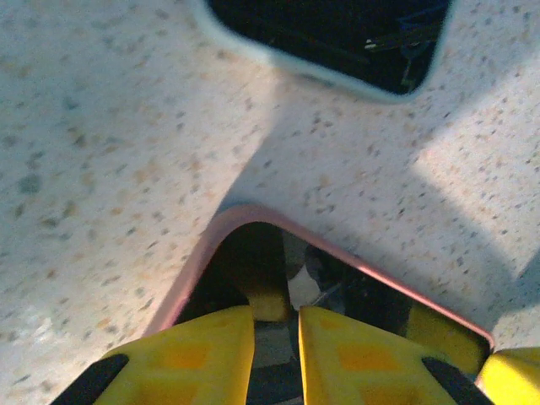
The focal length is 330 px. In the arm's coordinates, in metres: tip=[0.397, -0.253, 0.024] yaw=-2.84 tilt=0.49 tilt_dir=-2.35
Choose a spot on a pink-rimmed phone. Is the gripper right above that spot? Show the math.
Pink-rimmed phone: pixel (220, 240)
Going straight down, the gripper lands at: (267, 313)
Offset right in the image ≈ -0.012 m
Offset up in the image ≈ 0.024 m
Image right, in the arm's axes = (cos(yaw), sin(yaw)) = (cos(-2.84), sin(-2.84)) = (-0.955, -0.297)
Image up, in the arm's axes = (-sin(yaw), cos(yaw)) = (0.297, -0.955)
Move = offset right × image right + offset up × image up = -0.012 × (-0.955, -0.297) + 0.024 × (0.297, -0.955) = (0.019, -0.019) m
Target = tip + move = (0.397, -0.253) + (0.019, -0.019) = (0.416, -0.272) m
Distance to move = √(0.019² + (-0.019)²) = 0.027 m
Lined up (within 0.02 m)? 0.027 ≥ 0.02, so no
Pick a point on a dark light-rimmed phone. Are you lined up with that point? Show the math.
Dark light-rimmed phone: pixel (338, 34)
Going straight down, the gripper lands at: (267, 313)
Offset right in the image ≈ 0.019 m
Offset up in the image ≈ 0.077 m
Image right, in the arm's axes = (cos(yaw), sin(yaw)) = (cos(-2.84), sin(-2.84)) = (-0.955, -0.297)
Image up, in the arm's axes = (-sin(yaw), cos(yaw)) = (0.297, -0.955)
Move = offset right × image right + offset up × image up = 0.019 × (-0.955, -0.297) + 0.077 × (0.297, -0.955) = (0.005, -0.079) m
Target = tip + move = (0.397, -0.253) + (0.005, -0.079) = (0.402, -0.332) m
Distance to move = √(0.005² + (-0.079)²) = 0.079 m
Lined up (within 0.02 m)? 0.079 ≥ 0.02, so no
